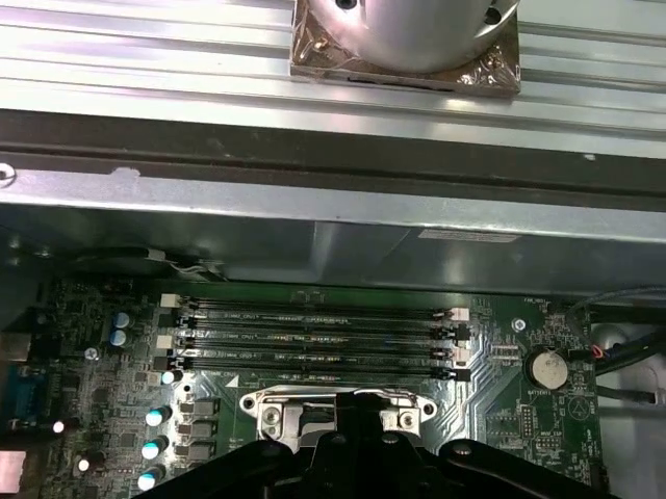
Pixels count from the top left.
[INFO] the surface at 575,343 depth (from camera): 23cm
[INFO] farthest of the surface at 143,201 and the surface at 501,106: the surface at 501,106
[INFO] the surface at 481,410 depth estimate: 22cm
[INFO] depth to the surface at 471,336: 23cm
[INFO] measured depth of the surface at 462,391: 22cm
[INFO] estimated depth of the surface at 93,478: 20cm
